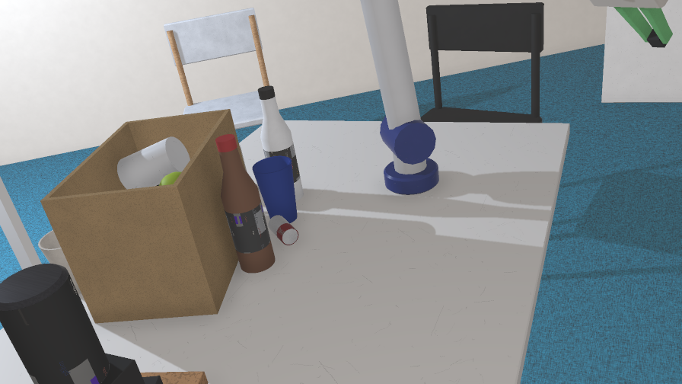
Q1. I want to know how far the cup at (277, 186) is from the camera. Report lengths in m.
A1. Roughly 1.040 metres from the viewpoint.

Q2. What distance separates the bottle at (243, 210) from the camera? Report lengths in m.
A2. Estimated at 0.906 metres.

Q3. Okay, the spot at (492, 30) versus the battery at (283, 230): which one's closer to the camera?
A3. The battery at (283, 230) is closer.

